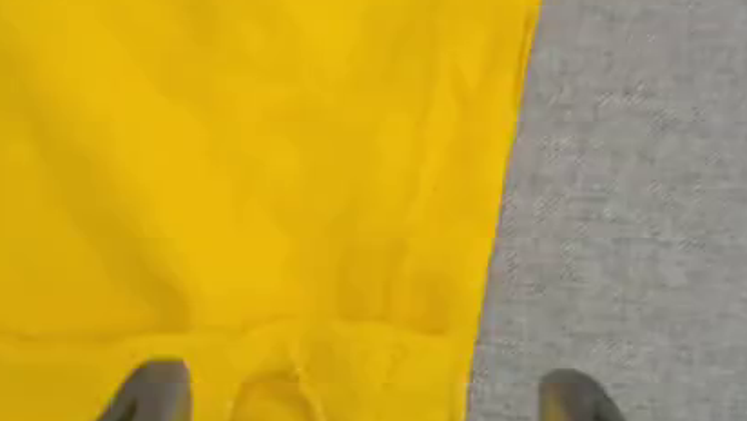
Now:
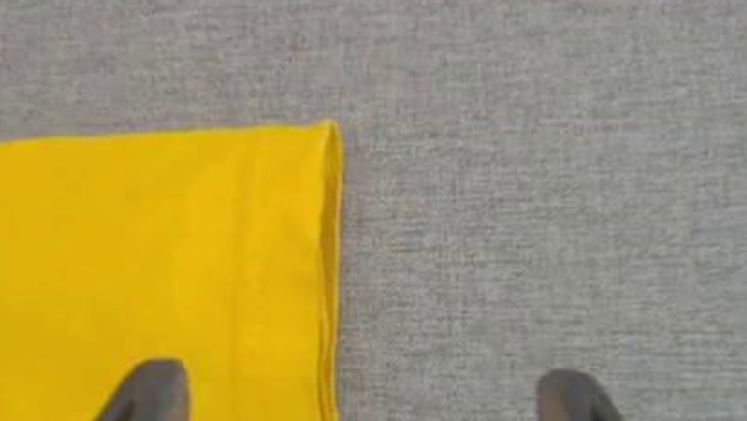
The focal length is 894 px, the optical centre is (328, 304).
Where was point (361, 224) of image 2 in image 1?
[531, 181]
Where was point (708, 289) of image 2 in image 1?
out of view
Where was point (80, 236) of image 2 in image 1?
[208, 156]
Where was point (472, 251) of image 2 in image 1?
[654, 227]
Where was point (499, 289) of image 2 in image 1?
[680, 274]
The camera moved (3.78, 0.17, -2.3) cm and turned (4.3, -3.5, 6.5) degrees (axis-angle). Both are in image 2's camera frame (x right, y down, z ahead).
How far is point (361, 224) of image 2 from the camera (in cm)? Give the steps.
Same point in image 1: (531, 181)
Lens distortion: small
Without the rotation = (531, 181) rotated by (-4.3, 3.5, -6.5) degrees = (576, 222)
Disparity in x = 576 − 361 = 215 px
Pixels from centre = 576 − 328 = 248 px
Depth = (focal length × move right − pixels from centre × move ahead) / disparity = (894 × 3.78 − 248 × (-2.3)) / 215 = (3379.32 − (-570.4)) / 215 = 3949.72 / 215 = 18.4 cm
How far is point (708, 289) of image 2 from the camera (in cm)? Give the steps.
Same point in image 1: out of view, so can't triangulate
Depth ≈ 17.2 cm
